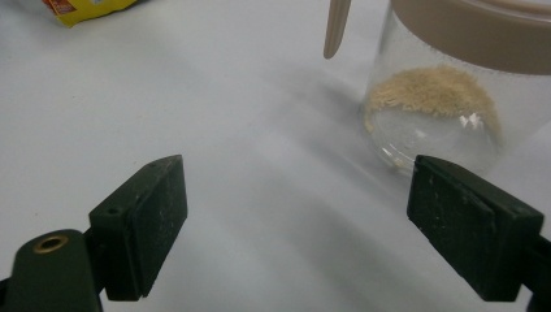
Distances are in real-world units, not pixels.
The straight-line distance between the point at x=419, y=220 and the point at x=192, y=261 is 10.4 centimetres.
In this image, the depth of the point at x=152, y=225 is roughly 7.4 centimetres.
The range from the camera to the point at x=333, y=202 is 14.6 centimetres.
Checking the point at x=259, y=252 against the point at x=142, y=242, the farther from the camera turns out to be the point at x=259, y=252.
